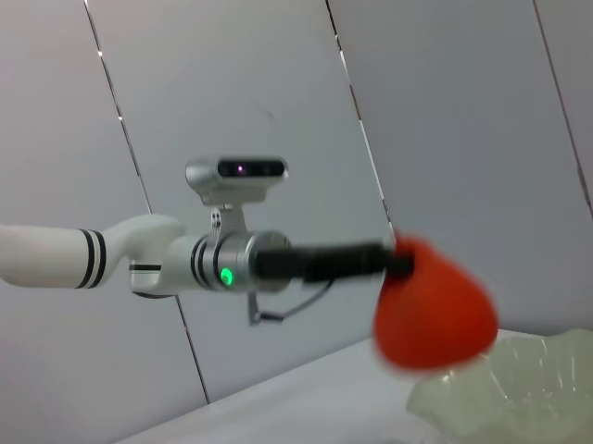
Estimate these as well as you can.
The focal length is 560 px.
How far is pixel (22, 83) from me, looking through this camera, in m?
Approximately 0.860 meters.
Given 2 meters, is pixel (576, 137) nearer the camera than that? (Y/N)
Y.
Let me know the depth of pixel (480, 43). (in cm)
Approximately 74.3 centimeters.
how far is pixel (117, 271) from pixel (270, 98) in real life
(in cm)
Approximately 38.7 centimeters.
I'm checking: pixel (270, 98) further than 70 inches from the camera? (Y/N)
N.
